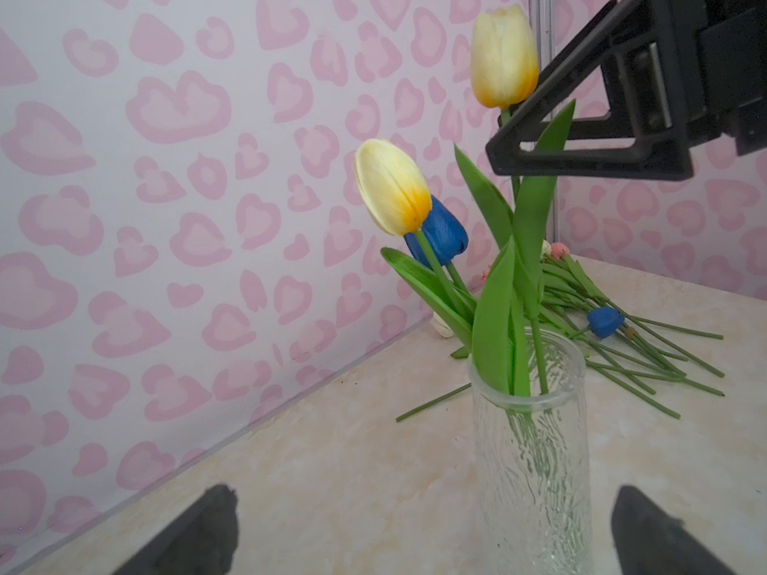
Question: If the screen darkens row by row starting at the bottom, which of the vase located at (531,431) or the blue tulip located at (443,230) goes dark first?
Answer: The vase

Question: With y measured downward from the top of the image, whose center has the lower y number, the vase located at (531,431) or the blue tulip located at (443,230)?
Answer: The blue tulip

